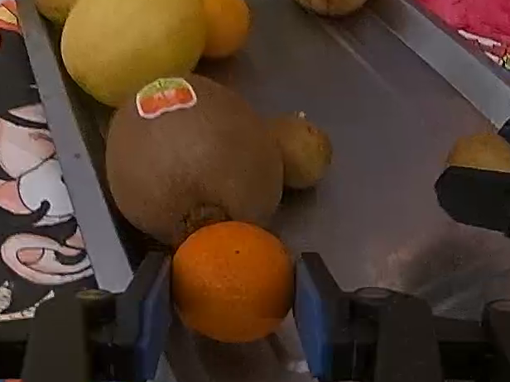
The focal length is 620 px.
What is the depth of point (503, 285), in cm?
19.3
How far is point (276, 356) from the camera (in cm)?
17.1
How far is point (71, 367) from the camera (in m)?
0.076
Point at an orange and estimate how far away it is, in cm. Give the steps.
Location: (232, 280)
Edges: (233, 221), (233, 344)
Apparent size = 344 − 221 = 123 px
Real size ≈ 3.1 cm
Distance = focal length × real size / apparent size = 620 × 3.1 / 123 = 15.6 cm
